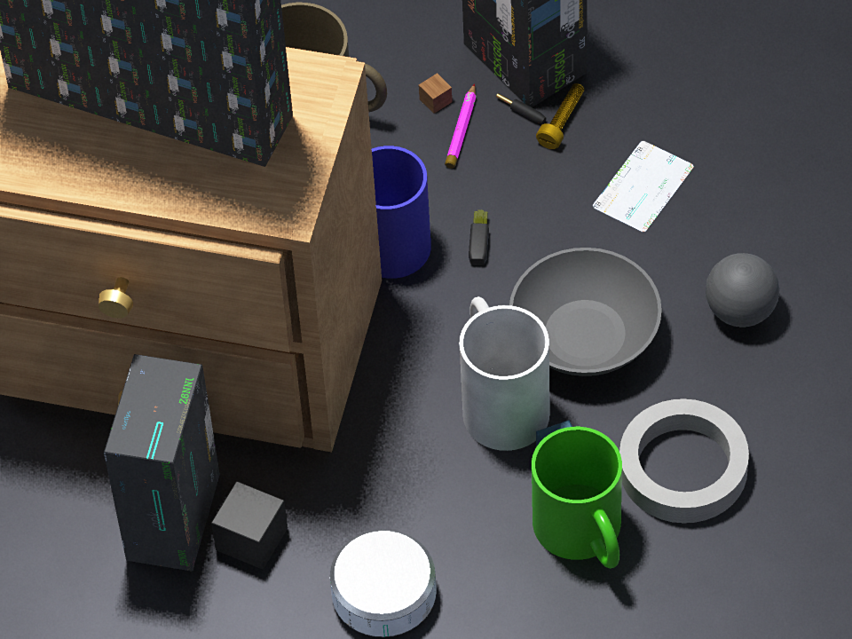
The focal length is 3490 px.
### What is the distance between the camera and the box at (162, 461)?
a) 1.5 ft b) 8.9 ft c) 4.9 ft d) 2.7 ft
b) 8.9 ft

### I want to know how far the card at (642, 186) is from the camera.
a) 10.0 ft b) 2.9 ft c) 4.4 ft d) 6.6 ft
a) 10.0 ft

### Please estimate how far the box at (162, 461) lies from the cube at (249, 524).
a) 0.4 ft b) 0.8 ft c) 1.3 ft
a) 0.4 ft

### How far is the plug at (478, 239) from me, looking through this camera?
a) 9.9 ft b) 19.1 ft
a) 9.9 ft

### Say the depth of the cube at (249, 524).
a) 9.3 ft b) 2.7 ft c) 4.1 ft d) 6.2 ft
a) 9.3 ft

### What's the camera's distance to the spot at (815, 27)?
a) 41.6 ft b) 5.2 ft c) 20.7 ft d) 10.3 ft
d) 10.3 ft

